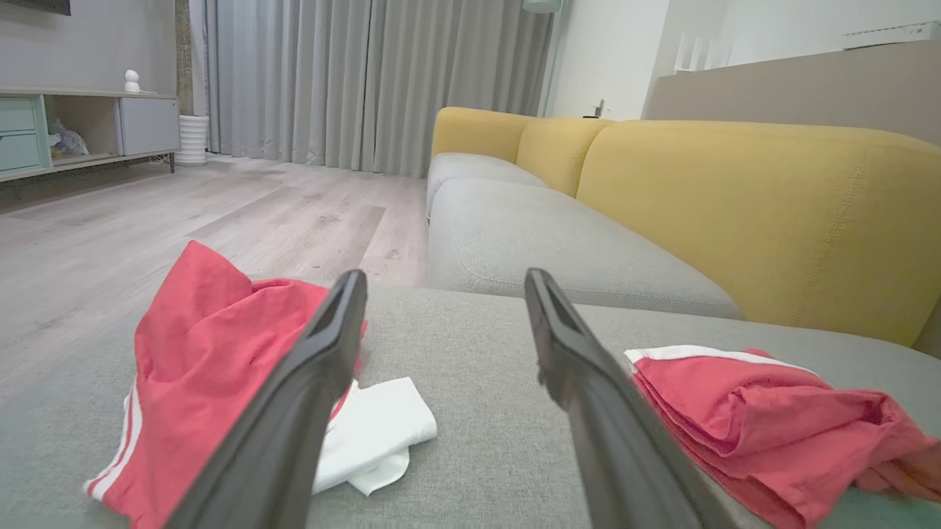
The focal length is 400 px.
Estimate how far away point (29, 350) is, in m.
0.85
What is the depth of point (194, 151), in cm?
298.6
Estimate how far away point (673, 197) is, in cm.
105.4
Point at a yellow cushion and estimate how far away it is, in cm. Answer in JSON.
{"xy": [812, 213], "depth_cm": 66.6}
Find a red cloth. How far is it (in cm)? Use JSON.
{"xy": [222, 324], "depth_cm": 27.2}
